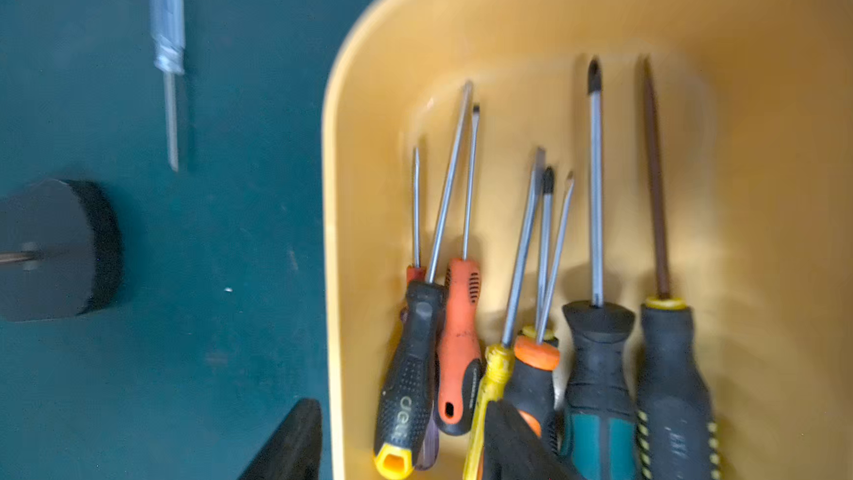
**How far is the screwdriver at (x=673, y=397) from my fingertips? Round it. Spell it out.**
Twelve centimetres.

